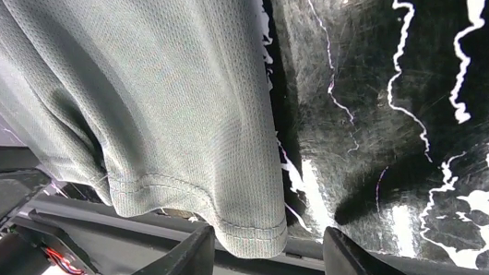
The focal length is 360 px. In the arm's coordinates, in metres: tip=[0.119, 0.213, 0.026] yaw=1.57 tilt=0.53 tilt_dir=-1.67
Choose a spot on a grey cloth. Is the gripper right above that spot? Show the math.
Grey cloth: pixel (124, 68)
Going straight down, the gripper lands at: (267, 235)
Gap right in the image ≈ -0.070 m
Gap up in the image ≈ 0.052 m
Image right, in the arm's axes = (cos(yaw), sin(yaw)) = (cos(1.57), sin(1.57)) = (0.001, 1.000)
Image up, in the arm's axes = (-sin(yaw), cos(yaw)) = (-1.000, 0.001)
Move = gap right × image right + gap up × image up = -0.070 × (0.001, 1.000) + 0.052 × (-1.000, 0.001) = (-0.052, -0.070) m
Target = tip + move = (0.119, 0.213) + (-0.052, -0.070) = (0.067, 0.143) m
Distance to move = √((-0.052)² + (-0.070)²) = 0.087 m
Lined up (within 0.02 m)? 0.087 ≥ 0.02, so no
